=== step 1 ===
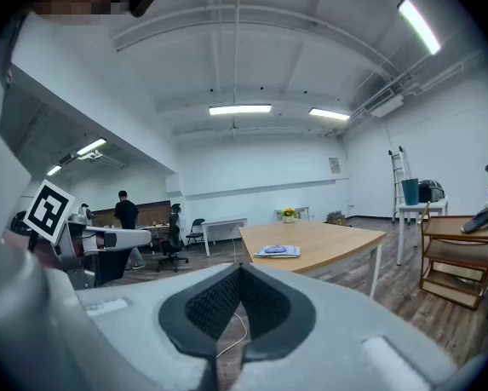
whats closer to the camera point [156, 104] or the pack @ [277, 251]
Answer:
The pack @ [277, 251]
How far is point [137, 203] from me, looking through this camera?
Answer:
3.18 m
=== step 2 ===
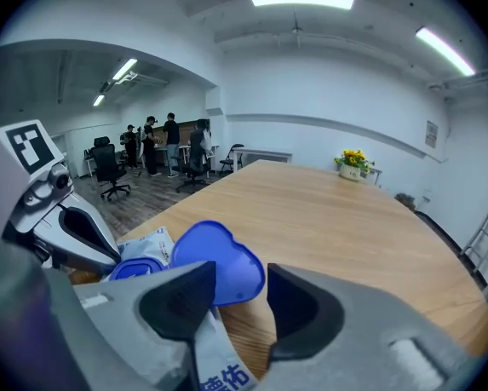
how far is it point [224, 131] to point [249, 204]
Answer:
3.02 m
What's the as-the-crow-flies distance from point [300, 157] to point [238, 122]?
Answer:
1.63 m
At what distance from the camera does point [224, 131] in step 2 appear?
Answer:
2.85 m
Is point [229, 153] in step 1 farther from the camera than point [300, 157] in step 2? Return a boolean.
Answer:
True
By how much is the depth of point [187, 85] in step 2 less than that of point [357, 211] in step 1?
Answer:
0.86 m
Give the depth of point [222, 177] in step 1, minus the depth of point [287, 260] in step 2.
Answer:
3.36 m
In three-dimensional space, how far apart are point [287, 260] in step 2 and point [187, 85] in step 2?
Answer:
4.25 m
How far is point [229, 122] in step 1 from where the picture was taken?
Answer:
3.16 m
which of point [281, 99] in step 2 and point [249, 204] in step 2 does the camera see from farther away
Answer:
Point [281, 99] in step 2
